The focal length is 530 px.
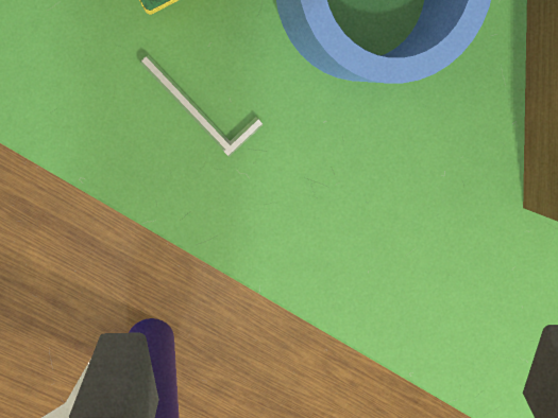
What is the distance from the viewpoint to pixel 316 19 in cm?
24.3

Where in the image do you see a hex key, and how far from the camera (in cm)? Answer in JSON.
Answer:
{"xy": [198, 112], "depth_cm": 28.4}

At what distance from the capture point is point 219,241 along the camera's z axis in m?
0.311

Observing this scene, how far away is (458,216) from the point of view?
34.2 centimetres

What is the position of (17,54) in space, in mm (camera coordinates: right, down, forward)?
(-131, -77, 263)

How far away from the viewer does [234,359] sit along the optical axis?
108.3 cm

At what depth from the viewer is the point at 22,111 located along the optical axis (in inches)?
10.62

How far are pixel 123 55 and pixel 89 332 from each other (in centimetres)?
83.9

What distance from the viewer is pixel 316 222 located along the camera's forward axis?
0.321 meters

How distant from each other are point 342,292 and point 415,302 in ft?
0.171

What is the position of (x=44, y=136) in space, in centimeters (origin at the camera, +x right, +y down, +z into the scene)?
(-12.3, -3.8, 27.5)

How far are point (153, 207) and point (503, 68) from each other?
0.226 metres

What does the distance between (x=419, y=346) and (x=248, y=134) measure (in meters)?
0.188

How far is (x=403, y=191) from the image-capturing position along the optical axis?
329mm

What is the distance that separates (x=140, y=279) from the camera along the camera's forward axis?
997 millimetres
